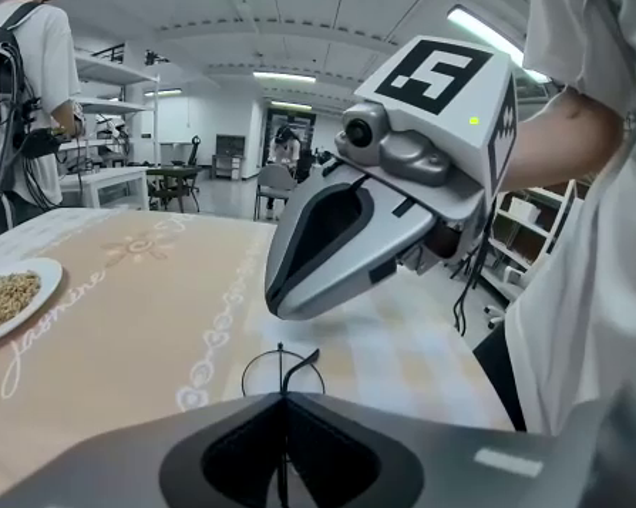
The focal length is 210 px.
(1) Compute the depth of the spot at (229, 363) in camera coordinates. Measure in feet. Just the number.
Solution: 0.4
(2) how far away is the spot at (249, 108) from the peach tablecloth at (117, 327)
Measure in feet. Just the number.
Solution: 17.0
(3) I'm checking: the peach tablecloth at (117, 327) further than 0.2ft from the camera?
Solution: Yes.
(4) What's the depth of the spot at (219, 96) in this frame (feet)? Just the number.
Solution: 12.2
